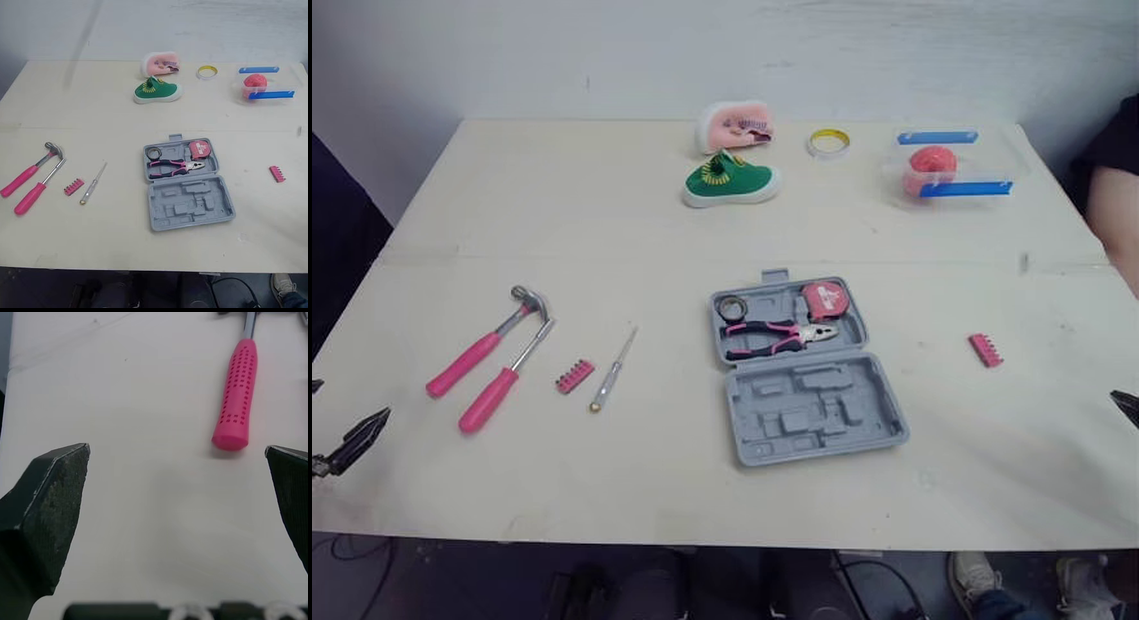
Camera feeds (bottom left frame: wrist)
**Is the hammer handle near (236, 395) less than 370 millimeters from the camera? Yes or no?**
Yes

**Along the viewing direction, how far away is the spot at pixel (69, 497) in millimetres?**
78 millimeters

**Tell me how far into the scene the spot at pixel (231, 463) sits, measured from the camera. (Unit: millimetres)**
161 millimeters

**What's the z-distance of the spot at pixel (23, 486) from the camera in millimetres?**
64 millimeters

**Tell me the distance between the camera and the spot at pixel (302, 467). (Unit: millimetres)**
70 millimeters

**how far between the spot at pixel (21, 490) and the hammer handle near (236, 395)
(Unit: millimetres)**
159 millimeters

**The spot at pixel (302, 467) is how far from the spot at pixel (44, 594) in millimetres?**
80 millimeters

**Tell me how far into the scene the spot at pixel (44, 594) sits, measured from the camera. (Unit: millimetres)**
67 millimeters

